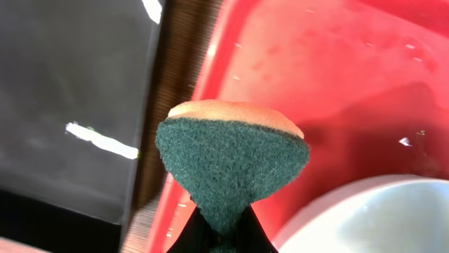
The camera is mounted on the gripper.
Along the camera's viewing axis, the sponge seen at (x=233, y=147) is 7.3 centimeters out.
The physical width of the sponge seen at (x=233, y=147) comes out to 4.5 centimeters.
